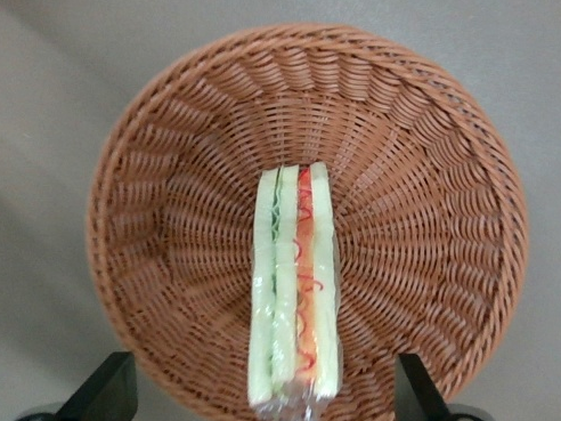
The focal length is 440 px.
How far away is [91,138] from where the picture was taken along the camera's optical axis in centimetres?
34.8

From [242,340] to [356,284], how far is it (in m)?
0.105

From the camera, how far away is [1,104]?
351mm

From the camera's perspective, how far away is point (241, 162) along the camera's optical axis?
326 mm

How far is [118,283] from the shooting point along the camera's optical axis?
0.325m

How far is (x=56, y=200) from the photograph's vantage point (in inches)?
14.34

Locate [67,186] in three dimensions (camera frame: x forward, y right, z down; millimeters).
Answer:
(360, -169, -19)

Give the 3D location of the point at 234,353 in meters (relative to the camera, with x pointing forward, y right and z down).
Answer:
(0.363, -0.038, 0.117)

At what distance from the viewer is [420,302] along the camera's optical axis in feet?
1.100

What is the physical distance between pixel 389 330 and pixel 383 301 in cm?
2.5

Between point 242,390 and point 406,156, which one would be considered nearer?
point 406,156

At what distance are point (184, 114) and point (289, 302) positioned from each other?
0.476 feet

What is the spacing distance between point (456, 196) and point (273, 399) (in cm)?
18.4

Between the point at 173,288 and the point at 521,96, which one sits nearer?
the point at 521,96

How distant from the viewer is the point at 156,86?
281 millimetres

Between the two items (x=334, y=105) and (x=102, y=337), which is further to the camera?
(x=102, y=337)

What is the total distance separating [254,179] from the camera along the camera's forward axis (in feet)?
1.070
